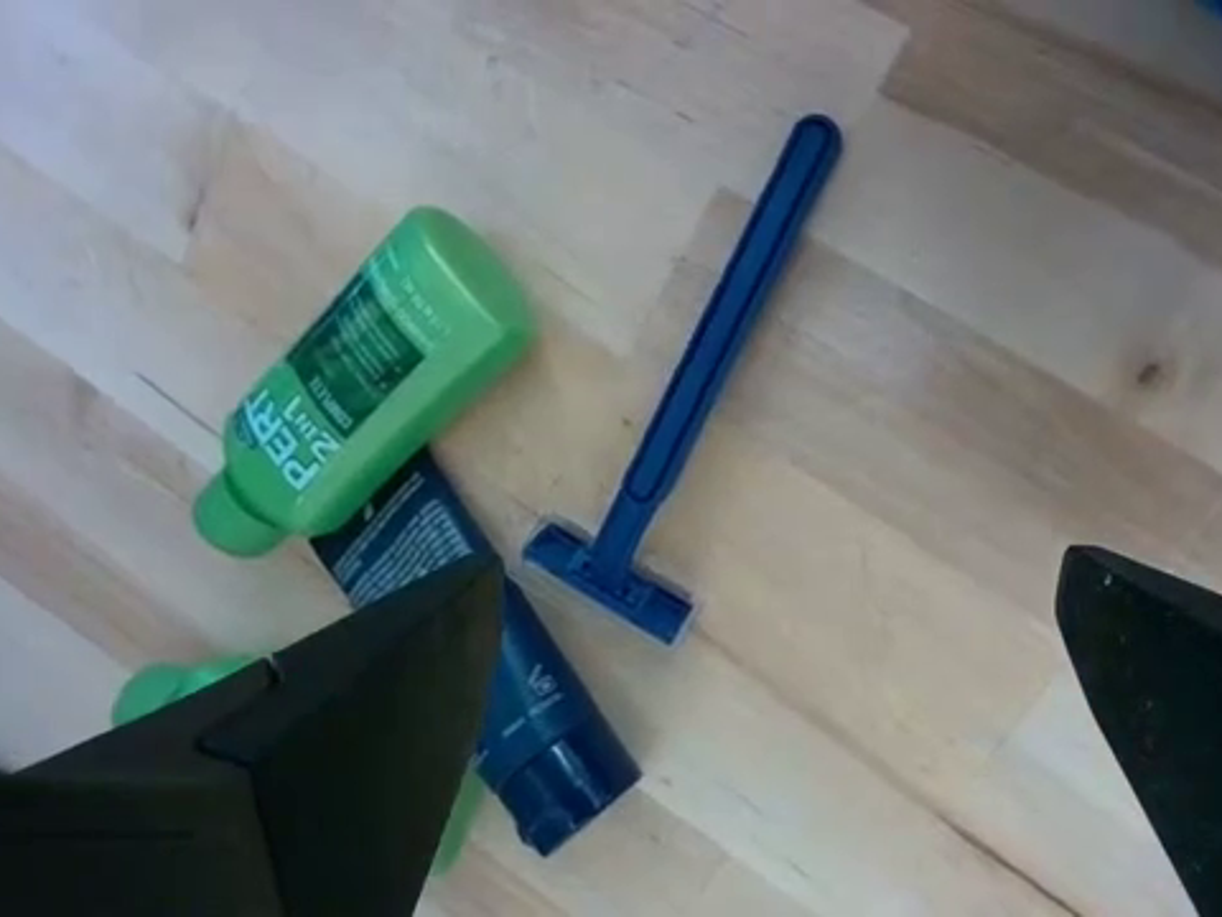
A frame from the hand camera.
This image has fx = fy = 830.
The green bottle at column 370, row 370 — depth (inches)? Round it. ~7 in
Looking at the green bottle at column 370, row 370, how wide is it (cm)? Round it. ~4 cm
